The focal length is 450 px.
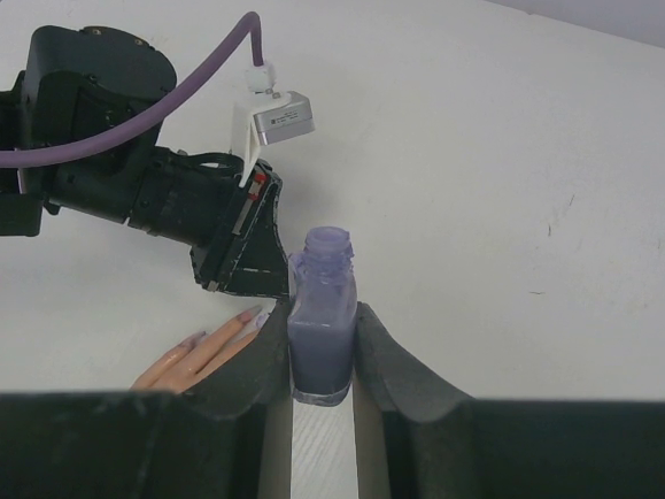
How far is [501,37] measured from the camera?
55.6 cm

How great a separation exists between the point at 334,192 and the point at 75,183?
25.8 cm

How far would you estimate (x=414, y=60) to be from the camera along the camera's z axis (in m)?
0.55

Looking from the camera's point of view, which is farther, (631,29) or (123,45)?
(631,29)

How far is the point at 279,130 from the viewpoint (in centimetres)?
31.3

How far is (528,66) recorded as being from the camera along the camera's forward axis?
53.2cm

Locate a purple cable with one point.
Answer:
(179, 89)

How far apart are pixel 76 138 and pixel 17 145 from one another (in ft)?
0.14

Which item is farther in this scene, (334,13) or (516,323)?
(334,13)

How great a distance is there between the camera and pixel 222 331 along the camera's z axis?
402mm

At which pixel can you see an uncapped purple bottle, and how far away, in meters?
[323, 329], 0.115 meters

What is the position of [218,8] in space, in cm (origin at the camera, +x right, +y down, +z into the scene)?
(-15.7, -33.2, 62.2)

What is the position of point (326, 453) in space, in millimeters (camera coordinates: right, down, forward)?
(-5, 170, 368)

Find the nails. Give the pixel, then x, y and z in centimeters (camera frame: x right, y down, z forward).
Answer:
(253, 312), at (-7.5, 5.9, 42.1)

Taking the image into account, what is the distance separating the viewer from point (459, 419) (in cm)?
4.0

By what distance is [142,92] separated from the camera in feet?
0.79

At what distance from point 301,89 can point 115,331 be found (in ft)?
1.13

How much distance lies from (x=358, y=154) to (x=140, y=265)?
0.26 m

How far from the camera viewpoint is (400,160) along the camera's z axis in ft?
1.61

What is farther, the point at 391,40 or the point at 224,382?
the point at 391,40
